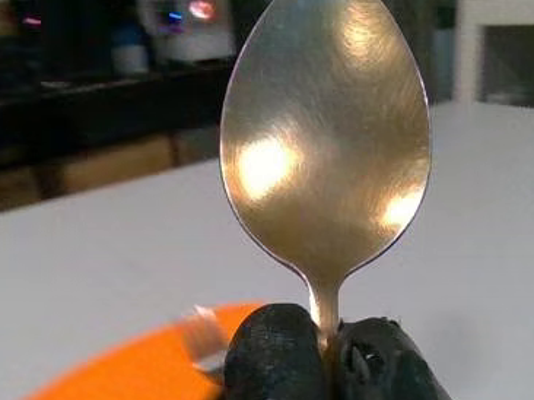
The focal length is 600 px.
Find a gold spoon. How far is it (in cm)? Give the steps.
Location: (324, 149)
Edge pixels: (235, 214), (423, 91)
Size in the image = √((423 − 235)² + (214 − 91)²) = 225 px
Actual size ≈ 4.4 cm
Distance from the camera = focal length × actual size / size in the image = 600 × 4.4 / 225 = 11.7 cm
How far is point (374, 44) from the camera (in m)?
0.115
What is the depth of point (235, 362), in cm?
8.4
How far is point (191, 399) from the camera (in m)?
0.314
